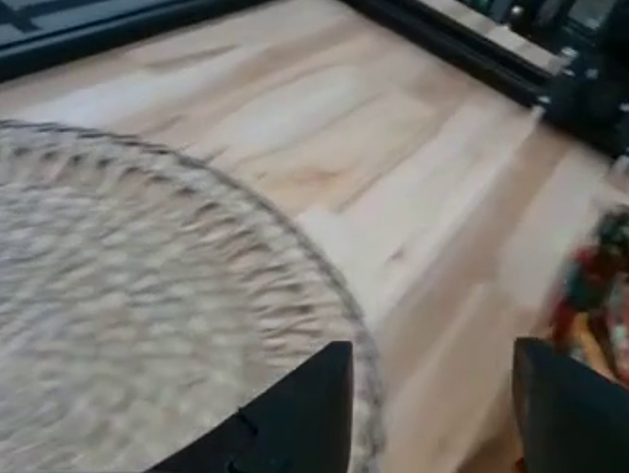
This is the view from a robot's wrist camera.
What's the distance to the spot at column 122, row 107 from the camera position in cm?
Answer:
46.0
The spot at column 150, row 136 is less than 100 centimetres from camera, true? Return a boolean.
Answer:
true
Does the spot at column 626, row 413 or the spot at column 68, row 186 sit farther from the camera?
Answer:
spot at column 68, row 186
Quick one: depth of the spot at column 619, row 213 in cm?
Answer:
39.4
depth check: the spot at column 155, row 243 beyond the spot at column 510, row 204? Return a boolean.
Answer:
false
